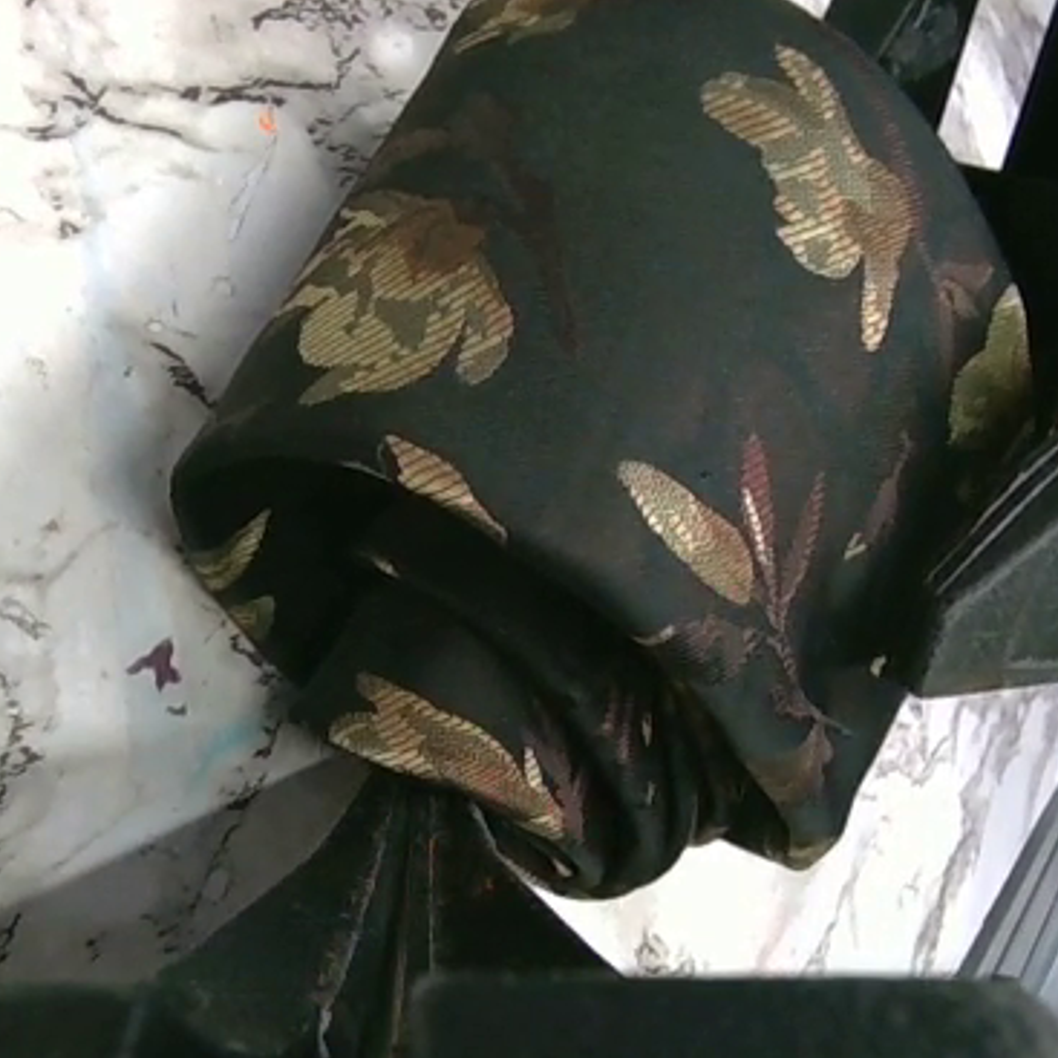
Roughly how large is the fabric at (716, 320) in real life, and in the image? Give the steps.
Actual span ≈ 8.9 cm
Endpoints: (425, 781), (875, 70)
Apparent span = √((875 − 425)² + (781 − 70)²) = 841 px
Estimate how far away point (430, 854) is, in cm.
11.0
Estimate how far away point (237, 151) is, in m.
0.137
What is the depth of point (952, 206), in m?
0.124
